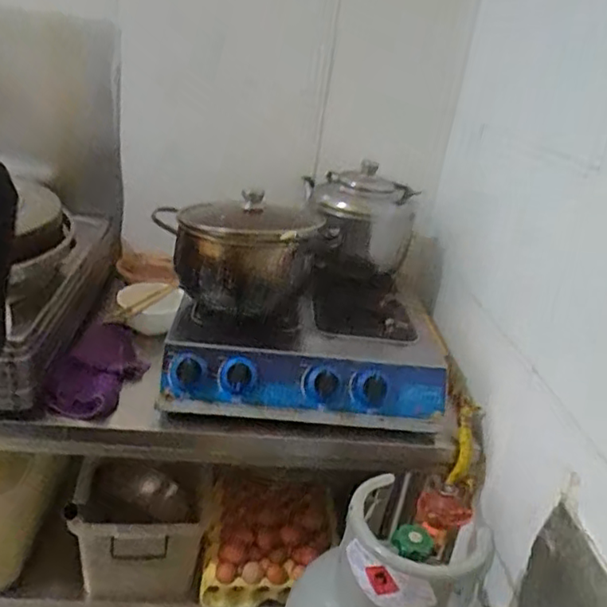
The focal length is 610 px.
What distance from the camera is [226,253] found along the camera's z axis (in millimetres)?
977

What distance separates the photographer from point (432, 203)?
1360mm

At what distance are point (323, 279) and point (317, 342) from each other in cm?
25.5

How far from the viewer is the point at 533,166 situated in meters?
1.02

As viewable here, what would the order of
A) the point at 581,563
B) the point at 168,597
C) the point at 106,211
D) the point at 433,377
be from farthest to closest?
the point at 106,211 > the point at 168,597 > the point at 433,377 > the point at 581,563

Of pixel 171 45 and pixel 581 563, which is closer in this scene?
pixel 581 563

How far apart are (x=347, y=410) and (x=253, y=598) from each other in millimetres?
474

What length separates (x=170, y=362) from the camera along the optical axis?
951mm

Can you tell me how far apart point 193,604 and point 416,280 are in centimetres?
76.9

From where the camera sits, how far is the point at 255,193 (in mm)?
1021

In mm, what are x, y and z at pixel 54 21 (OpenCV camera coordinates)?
(-514, -581, 1259)

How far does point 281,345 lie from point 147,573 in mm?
529

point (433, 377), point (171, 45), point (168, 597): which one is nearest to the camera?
point (433, 377)

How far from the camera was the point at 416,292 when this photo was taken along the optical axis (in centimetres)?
124.5

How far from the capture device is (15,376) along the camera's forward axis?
903mm

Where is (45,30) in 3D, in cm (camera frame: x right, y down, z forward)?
(-53.4, -56.4, 126.1)

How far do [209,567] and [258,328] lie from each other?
49.6cm

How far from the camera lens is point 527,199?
113.0cm

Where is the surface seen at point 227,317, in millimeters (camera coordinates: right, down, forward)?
(-128, 23, 1026)

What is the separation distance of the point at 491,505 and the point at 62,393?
28.92 inches

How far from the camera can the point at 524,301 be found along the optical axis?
137.9 centimetres

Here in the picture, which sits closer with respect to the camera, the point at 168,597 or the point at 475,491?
the point at 475,491

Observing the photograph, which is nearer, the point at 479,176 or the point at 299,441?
the point at 299,441
